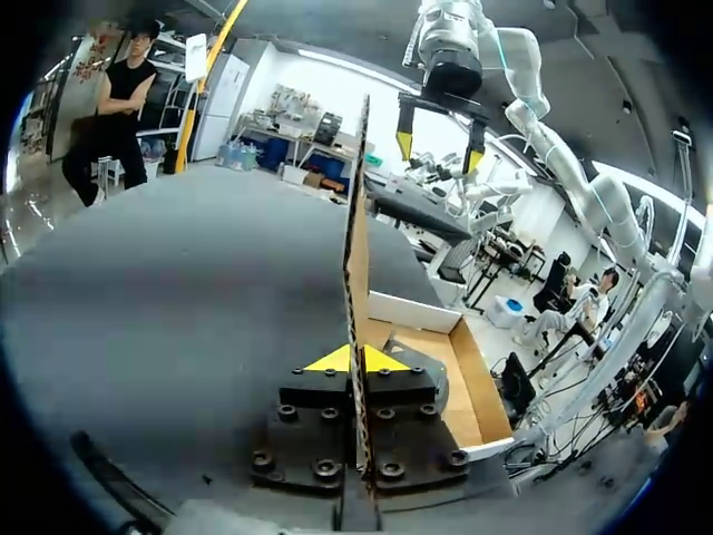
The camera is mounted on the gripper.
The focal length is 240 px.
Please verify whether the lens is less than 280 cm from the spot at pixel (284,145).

No

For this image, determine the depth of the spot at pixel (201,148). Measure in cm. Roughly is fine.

291 cm

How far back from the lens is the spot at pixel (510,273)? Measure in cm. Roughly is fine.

493 cm

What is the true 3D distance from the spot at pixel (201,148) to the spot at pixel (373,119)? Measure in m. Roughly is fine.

3.28 m

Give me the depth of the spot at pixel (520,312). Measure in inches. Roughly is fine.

86 in

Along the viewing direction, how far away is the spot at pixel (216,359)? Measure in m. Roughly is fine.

0.16 m

